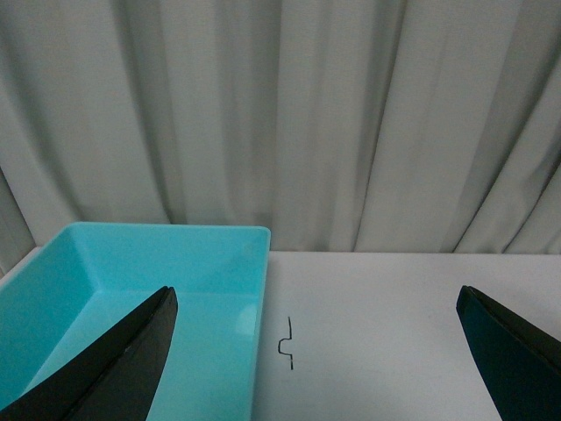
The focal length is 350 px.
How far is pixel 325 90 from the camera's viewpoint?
0.39 meters

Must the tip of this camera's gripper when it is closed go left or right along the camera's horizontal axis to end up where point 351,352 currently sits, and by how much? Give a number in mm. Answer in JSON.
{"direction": "right", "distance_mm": 71}

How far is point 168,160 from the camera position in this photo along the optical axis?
1.528 feet

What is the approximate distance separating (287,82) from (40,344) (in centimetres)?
38.6

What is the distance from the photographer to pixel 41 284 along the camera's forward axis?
37.4 cm

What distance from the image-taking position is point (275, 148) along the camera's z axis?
1.470 feet

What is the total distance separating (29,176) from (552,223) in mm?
739

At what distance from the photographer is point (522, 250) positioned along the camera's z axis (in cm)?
54.3

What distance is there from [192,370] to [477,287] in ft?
1.27

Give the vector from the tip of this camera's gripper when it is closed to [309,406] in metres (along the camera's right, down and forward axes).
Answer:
(0.020, 0.162, 0.233)

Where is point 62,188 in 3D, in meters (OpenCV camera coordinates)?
(-0.303, -0.038, 0.484)

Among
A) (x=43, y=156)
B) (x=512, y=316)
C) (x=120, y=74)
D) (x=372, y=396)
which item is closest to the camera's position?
(x=512, y=316)

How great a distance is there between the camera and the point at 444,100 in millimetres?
391

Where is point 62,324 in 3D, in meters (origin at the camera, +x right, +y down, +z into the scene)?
(-0.252, 0.125, 0.401)

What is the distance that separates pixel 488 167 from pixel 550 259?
205mm

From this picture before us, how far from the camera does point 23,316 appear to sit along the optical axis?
0.35m

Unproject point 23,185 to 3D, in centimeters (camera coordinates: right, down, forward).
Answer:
(-35.3, -4.1, 47.6)

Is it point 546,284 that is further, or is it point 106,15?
point 546,284

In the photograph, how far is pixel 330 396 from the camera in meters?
0.34

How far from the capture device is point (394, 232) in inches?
20.26

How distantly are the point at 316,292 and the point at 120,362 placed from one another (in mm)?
408

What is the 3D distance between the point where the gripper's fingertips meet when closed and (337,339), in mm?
327

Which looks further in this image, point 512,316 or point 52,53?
point 52,53

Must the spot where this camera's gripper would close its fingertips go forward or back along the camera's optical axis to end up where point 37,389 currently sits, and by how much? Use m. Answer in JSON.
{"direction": "back", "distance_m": 0.039}

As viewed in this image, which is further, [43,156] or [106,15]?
[43,156]

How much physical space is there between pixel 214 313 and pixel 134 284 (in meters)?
0.12

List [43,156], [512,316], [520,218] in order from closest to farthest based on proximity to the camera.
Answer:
[512,316], [43,156], [520,218]
